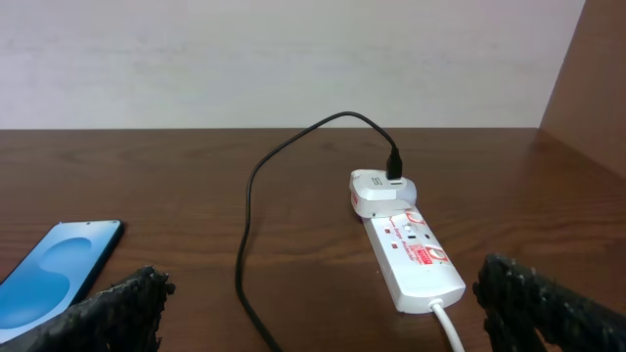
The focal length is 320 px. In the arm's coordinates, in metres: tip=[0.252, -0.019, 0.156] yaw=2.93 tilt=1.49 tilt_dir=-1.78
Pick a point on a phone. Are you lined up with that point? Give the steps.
Phone: at (49, 283)
Spot straight below the gripper: below the picture
Error right in the picture ≈ -0.226 m
Error up in the picture ≈ 0.129 m
Picture right, in the arm's axes = (cos(yaw), sin(yaw)) = (cos(2.93), sin(2.93)) = (-0.978, 0.210)
Picture up, in the arm's axes = (-sin(yaw), cos(yaw)) = (-0.210, -0.978)
Move = error right · picture right + error up · picture up = -0.226 · (-0.978, 0.210) + 0.129 · (-0.210, -0.978) = (0.194, -0.174) m
Goal = tip + move = (0.252, -0.019) + (0.194, -0.174) = (0.446, -0.193) m
Length of the move = √(0.194² + (-0.174)²) = 0.261 m
Lined up (within 0.02 m)? 0.261 ≥ 0.02, so no
